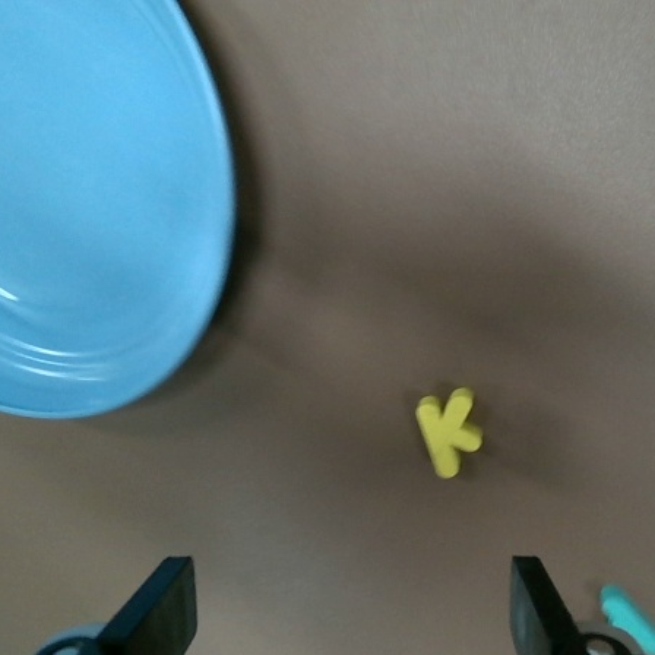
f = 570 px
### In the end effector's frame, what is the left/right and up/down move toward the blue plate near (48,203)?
left: 12.6 centimeters; up: 11.8 centimeters

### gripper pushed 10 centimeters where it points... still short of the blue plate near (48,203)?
no

